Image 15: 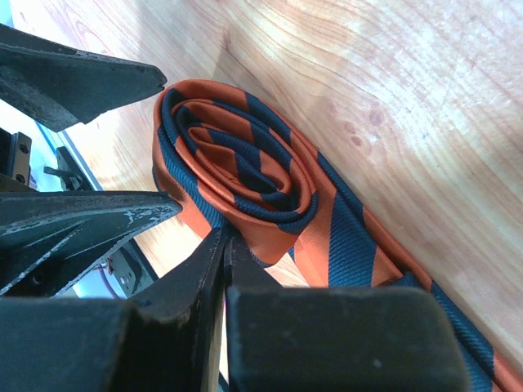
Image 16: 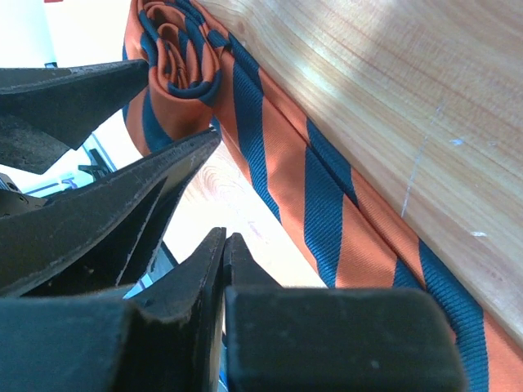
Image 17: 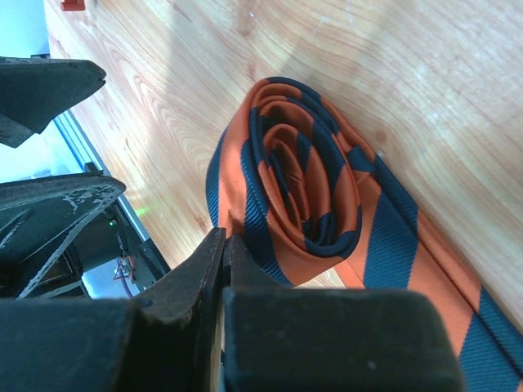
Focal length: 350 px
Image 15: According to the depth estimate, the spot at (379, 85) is 0.116 m from the camera.
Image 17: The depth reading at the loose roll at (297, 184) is 0.137 m.
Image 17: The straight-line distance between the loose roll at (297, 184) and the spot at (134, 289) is 0.416 m.
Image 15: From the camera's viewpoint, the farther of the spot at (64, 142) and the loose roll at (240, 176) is the spot at (64, 142).
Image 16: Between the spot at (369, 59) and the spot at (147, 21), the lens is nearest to the spot at (369, 59).
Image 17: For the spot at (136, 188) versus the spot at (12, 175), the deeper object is the spot at (12, 175).
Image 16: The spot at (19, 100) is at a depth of 0.124 m.
